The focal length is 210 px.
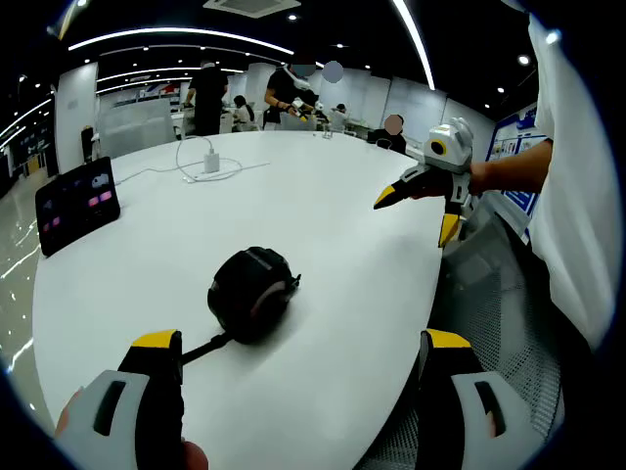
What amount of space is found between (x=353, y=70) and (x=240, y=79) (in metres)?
3.65

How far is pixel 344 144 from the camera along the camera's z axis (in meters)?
1.31

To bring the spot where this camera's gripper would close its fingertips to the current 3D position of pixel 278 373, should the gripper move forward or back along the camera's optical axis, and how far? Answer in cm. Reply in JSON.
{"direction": "forward", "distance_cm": 5.7}

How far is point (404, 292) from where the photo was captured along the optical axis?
28.9cm

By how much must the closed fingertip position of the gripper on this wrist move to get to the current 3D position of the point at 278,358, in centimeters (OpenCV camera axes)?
(-3.4, 6.7, 7.1)

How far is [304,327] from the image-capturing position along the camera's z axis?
22.2 centimetres

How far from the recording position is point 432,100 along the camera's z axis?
413.6cm

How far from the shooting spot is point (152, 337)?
7.4 cm

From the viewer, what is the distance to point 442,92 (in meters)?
3.84

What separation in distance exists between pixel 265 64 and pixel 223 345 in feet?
22.80

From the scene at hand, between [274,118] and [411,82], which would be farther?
[411,82]

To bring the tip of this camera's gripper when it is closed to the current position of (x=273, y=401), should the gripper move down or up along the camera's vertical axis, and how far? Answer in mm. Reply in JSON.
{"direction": "down", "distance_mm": 96}

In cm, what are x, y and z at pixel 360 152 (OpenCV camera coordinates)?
(33.1, -53.4, 119.4)

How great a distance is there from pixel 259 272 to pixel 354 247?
23.1 cm

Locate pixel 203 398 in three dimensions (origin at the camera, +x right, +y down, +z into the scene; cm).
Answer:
(-9.8, 15.1, 13.3)

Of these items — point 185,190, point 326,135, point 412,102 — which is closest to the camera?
point 185,190

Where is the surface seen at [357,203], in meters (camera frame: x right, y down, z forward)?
(0.128, -0.088, 0.519)

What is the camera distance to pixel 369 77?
15.686 feet

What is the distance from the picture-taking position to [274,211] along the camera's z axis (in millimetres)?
408

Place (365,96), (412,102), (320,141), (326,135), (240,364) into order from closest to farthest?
(240,364) → (320,141) → (326,135) → (412,102) → (365,96)

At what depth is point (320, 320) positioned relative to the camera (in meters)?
0.23

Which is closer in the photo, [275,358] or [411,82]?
[275,358]

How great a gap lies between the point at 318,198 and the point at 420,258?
0.896 feet

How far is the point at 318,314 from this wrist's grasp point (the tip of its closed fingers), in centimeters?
12.8

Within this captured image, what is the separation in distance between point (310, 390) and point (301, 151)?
0.90 metres

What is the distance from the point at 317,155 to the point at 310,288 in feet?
2.45

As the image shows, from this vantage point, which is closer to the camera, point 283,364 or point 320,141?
point 283,364
